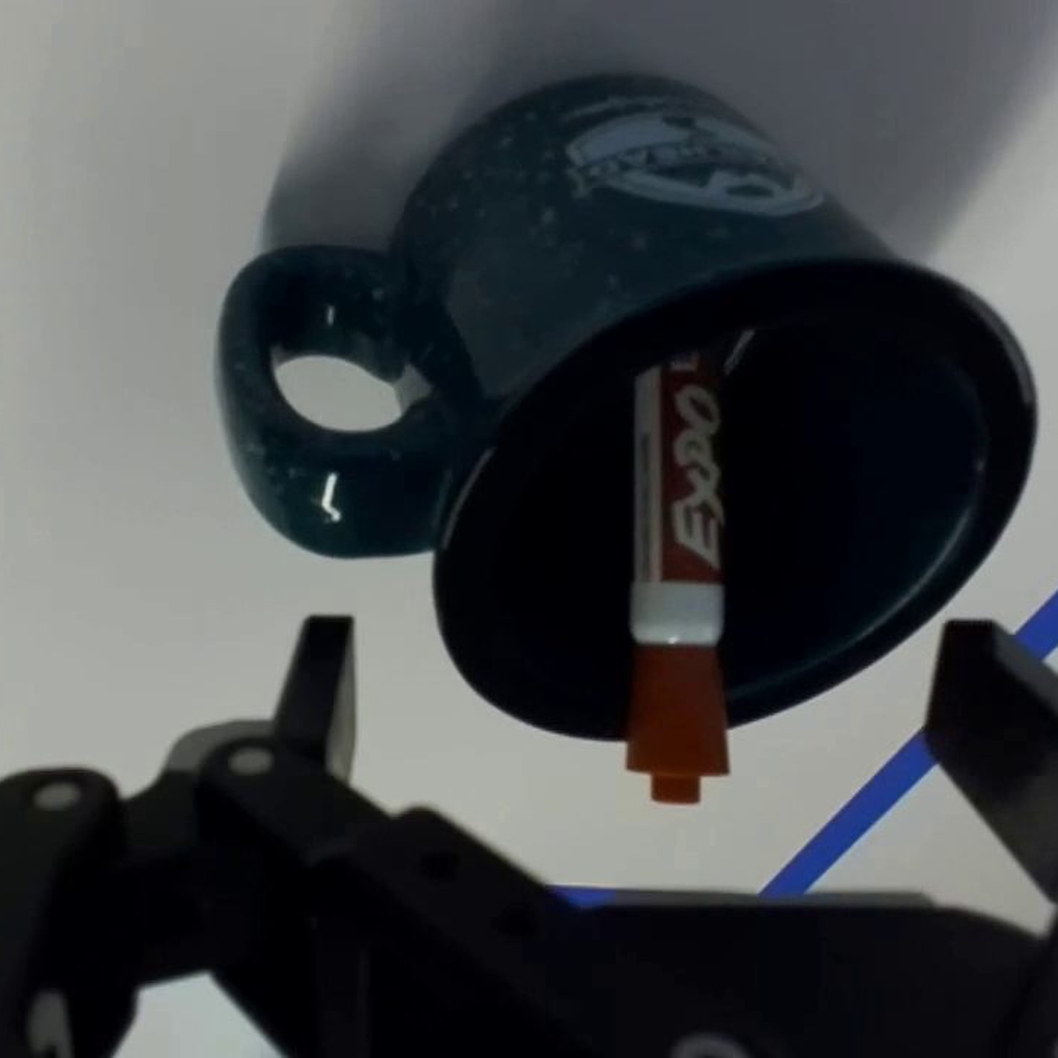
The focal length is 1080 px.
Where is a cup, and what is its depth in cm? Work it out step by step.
Pixel: (620, 237)
Edge pixels: (440, 627), (806, 175)
Size in the image = √((806 − 440)² + (627 − 175)²) = 582 px
Actual size ≈ 9.6 cm
Distance from the camera = focal length × actual size / size in the image = 1080 × 9.6 / 582 = 17.8 cm
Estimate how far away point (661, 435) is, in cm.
20.1
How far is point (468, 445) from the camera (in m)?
0.164
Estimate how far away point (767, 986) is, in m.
0.086
